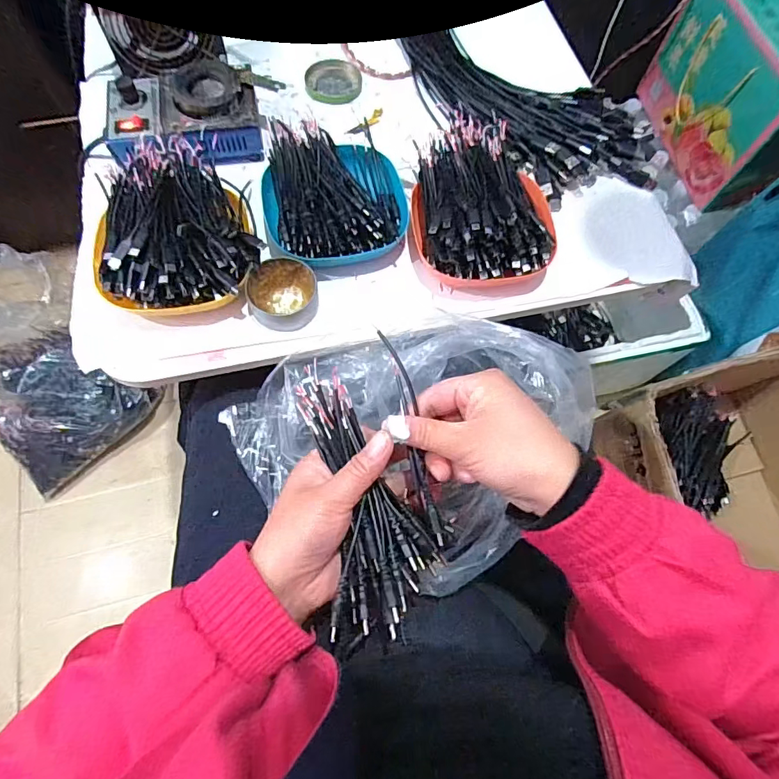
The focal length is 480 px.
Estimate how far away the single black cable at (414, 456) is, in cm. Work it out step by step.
Opposite edges: (388, 339), (436, 543)
True size ≈ 14.3 cm
Size in the image = √((436 - 388)² + (543 - 339)²) = 210 px
Distance from the camera = focal length × true size / size in the image = 480 × 14.3 / 210 = 32.7 cm
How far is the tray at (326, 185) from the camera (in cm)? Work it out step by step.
Opposite edges: (313, 123), (314, 269)
True size ≈ 14.4 cm
Size in the image = √((314 - 313)² + (269 - 123)²) = 146 px
Distance from the camera = focal length × true size / size in the image = 480 × 14.4 / 146 = 47.3 cm
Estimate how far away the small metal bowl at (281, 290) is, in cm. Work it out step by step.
Opposite edges: (244, 294), (318, 294)
True size ≈ 6.8 cm
Size in the image = 318 - 244 = 74 px
Distance from the camera = focal length × true size / size in the image = 480 × 6.8 / 74 = 44.1 cm
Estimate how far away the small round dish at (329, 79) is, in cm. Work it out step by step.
Opposite edges: (304, 82), (362, 82)
True size ≈ 7.0 cm
Size in the image = 362 - 304 = 58 px
Distance from the camera = focal length × true size / size in the image = 480 × 7.0 / 58 = 57.9 cm
